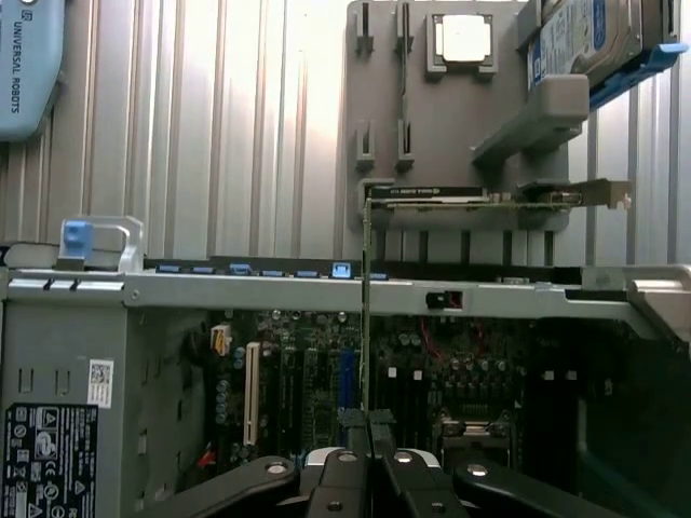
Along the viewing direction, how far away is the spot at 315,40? That's 40 centimeters.
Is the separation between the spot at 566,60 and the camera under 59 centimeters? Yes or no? yes
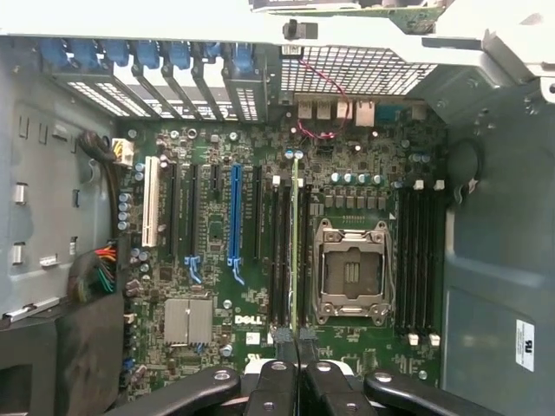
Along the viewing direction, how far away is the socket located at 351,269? That's 33 centimeters.
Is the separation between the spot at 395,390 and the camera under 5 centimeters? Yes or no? no
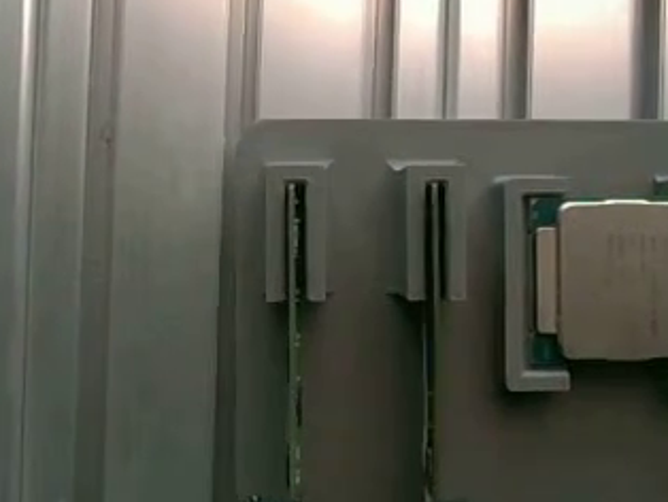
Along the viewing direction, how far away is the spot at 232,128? That's 24 centimeters.
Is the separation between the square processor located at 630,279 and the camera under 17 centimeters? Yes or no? no
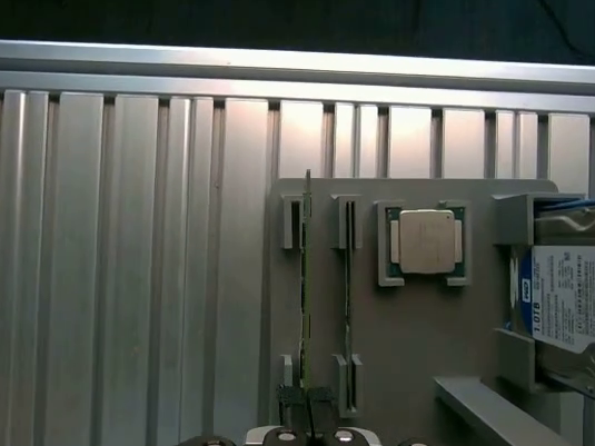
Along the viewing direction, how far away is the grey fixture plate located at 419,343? That's 31 centimeters.
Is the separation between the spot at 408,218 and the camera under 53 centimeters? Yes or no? yes
